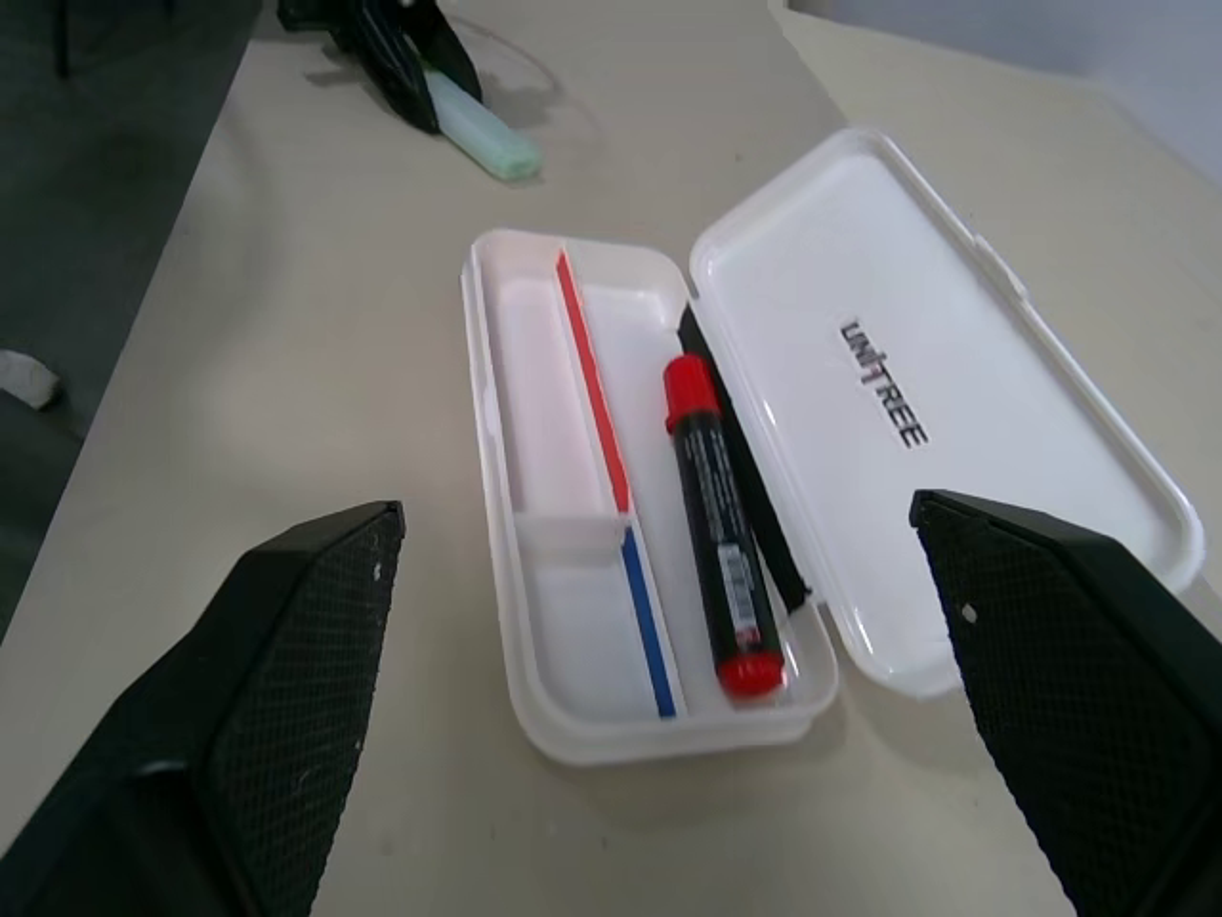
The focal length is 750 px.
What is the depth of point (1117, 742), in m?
0.06
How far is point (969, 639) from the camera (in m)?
0.09
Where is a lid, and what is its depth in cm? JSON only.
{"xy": [892, 367], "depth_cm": 23.8}
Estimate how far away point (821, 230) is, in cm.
28.0
